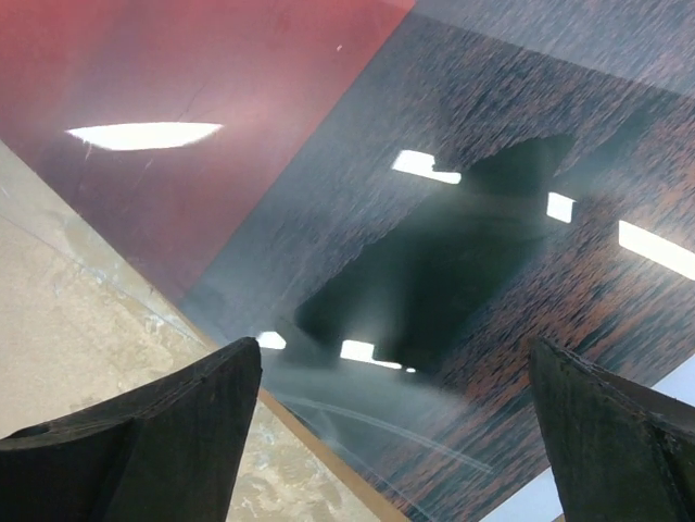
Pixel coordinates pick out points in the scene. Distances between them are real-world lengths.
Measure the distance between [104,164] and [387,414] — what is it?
0.139 m

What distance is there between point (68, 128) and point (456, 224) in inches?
5.83

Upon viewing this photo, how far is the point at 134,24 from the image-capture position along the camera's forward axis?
167 mm

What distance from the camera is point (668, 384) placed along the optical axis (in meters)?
0.136

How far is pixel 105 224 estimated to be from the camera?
0.192 meters

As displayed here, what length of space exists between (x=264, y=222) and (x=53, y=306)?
0.352 ft

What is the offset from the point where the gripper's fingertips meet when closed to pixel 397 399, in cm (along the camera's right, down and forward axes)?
(0.4, 2.1, 2.0)

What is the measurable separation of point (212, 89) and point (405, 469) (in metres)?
0.151

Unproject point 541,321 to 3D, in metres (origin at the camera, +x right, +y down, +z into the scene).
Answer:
(0.062, 0.019, 0.145)

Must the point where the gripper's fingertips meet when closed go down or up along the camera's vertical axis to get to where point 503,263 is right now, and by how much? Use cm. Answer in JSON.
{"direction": "up", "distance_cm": 2.7}

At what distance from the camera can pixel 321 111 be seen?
0.505 ft

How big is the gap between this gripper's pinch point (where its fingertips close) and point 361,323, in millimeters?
21

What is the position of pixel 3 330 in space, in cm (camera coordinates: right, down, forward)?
(-15.0, 3.0, 22.1)

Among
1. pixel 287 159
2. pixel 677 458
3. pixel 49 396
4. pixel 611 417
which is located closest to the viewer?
pixel 677 458

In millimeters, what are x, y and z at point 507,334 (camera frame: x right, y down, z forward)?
(52, 24, 149)

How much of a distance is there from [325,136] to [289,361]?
3.24 inches

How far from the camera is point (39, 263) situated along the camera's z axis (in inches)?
8.15

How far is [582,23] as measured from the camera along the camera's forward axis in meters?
0.126

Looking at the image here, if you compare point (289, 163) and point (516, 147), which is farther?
point (289, 163)

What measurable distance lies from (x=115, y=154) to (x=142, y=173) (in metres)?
0.013

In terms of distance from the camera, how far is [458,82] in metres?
0.139

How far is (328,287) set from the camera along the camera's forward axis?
16.6 cm

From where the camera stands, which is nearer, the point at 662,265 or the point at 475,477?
the point at 662,265

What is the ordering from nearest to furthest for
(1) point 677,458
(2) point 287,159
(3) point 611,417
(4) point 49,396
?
1. (1) point 677,458
2. (3) point 611,417
3. (2) point 287,159
4. (4) point 49,396

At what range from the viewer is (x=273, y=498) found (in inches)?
7.76

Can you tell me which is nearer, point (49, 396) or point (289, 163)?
point (289, 163)

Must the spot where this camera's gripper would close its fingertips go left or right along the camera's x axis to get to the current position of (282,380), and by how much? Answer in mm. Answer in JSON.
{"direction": "left", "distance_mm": 38}
